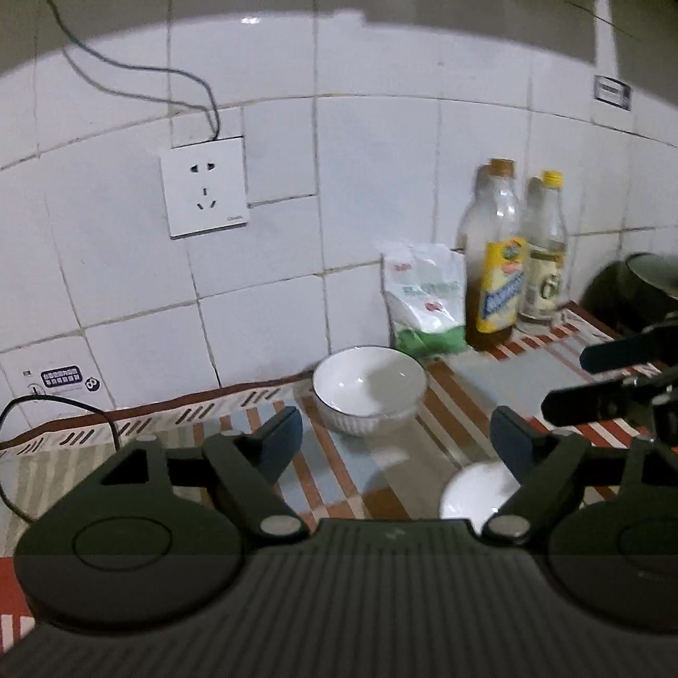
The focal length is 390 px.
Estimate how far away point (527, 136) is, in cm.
48.6
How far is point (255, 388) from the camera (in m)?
0.46
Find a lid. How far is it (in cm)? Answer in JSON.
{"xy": [670, 292], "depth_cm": 50.3}
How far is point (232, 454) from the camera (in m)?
0.09
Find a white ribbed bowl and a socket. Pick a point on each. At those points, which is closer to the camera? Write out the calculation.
White ribbed bowl: at (369, 388), depth ~ 44.1 cm
Socket: at (203, 192), depth ~ 34.5 cm
Comparison: 34.5 < 44.1
Closer to the camera: socket
